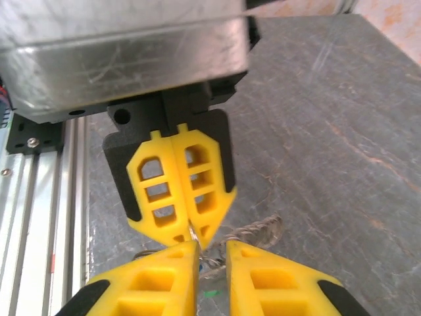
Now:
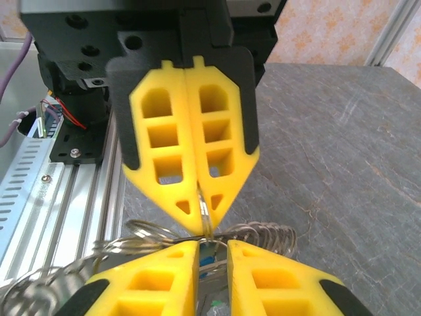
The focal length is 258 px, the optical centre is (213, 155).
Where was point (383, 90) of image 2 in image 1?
[350, 42]
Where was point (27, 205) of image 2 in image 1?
out of view
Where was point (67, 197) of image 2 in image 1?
[31, 189]
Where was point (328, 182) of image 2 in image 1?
[288, 146]
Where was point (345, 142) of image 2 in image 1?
[307, 103]
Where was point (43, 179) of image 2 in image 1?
[3, 173]
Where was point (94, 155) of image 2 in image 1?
[53, 142]
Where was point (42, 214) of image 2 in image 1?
[8, 209]
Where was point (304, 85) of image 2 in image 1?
[269, 42]
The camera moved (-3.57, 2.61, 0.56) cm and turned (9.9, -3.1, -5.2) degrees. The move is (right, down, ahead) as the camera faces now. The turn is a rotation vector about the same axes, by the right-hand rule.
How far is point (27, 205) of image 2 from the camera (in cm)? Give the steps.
In image 1: out of view, so can't triangulate
Depth by eye ≈ 30.7 cm
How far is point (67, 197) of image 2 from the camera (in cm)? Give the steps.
In image 1: (31, 189)
Lens distortion: small
Corrected for the turn = (31, 189) rotated by (-9.9, 3.1, 5.2) degrees = (41, 217)
Parallax in x = 41 - 67 = -26 px
Pixels from centre = 41 - 213 = -172 px
Depth = (focal length × move right - pixels from centre × move ahead) / parallax = (258 × (-3.57) - (-172) × 0.56) / (-26) = (-921.06 - (-96.32)) / (-26) = -824.74 / (-26) = 31.7 cm
